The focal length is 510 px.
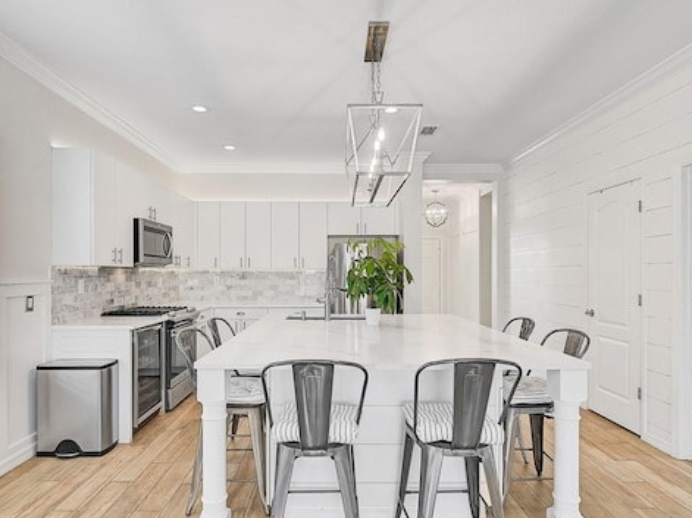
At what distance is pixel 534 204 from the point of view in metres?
6.11

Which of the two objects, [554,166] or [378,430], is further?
[554,166]

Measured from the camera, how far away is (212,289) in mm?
6778

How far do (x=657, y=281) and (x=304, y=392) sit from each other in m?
3.06

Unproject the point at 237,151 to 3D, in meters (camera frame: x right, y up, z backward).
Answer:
(-1.29, 1.26, -6.06)

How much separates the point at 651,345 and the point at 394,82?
2.76 metres

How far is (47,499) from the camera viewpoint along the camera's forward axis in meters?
2.78

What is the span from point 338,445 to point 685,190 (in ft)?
10.00

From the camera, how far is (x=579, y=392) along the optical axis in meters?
2.28

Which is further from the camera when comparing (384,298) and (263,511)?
(384,298)

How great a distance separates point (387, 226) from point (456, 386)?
467 centimetres

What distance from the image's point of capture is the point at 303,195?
6.94 m

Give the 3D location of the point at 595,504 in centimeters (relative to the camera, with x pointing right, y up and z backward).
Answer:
(136, -134, -280)

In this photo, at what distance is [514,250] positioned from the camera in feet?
22.1

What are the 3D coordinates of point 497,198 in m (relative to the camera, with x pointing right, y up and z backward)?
(2.09, 0.83, -7.17)

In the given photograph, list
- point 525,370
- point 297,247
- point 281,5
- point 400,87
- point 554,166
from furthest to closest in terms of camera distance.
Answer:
1. point 297,247
2. point 554,166
3. point 400,87
4. point 281,5
5. point 525,370

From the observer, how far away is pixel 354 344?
8.95ft

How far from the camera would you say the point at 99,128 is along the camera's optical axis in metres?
4.49

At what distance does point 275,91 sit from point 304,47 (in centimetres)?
85

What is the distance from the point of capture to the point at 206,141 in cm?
561

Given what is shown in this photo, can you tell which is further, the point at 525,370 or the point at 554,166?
the point at 554,166

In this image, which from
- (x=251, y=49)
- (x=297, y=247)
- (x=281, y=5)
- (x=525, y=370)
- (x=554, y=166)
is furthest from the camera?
(x=297, y=247)

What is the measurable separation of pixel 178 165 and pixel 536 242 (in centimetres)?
455
